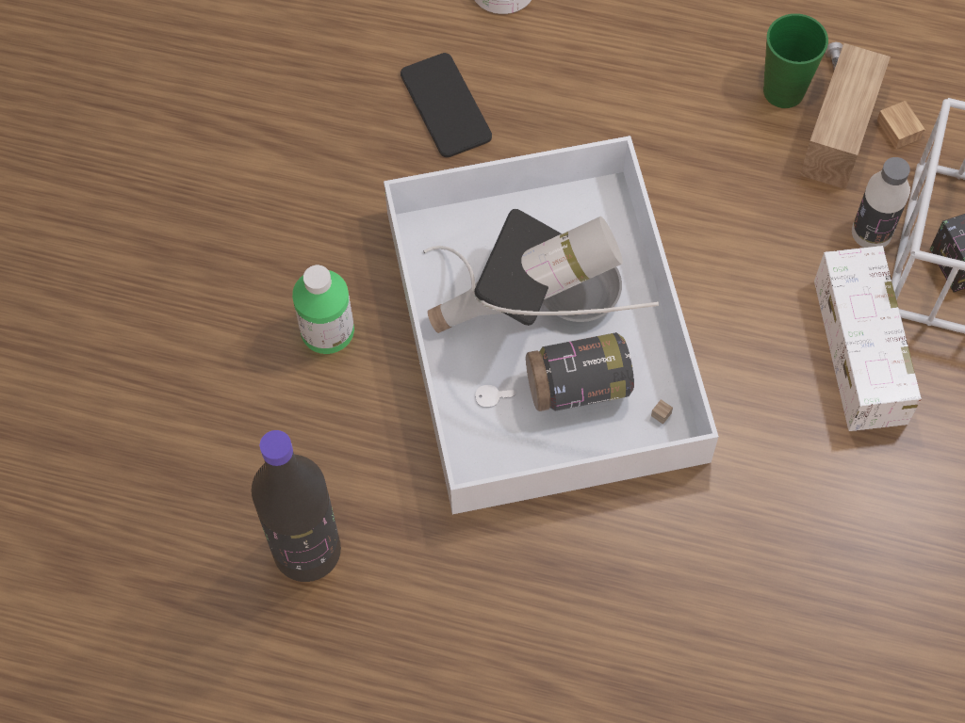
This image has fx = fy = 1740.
The image puts the jar at 580,372 at a depth of 1.9 m.
The bottle at 295,511 lies at roughly 1.7 m from the camera.
The spot at pixel 419,82 has a depth from the camera of 2.2 m.
The direct distance between the spot at pixel 879,652 and the bottle at 295,511 works out to 0.7 m.
Looking through the camera, the spot at pixel 879,652 is about 1.9 m away.
The distance from the camera to the spot at pixel 59,442 is 2.0 m.
The depth of the spot at pixel 506,220 is 2.0 m.
The camera sees the spot at pixel 860,175 at a depth of 2.1 m.
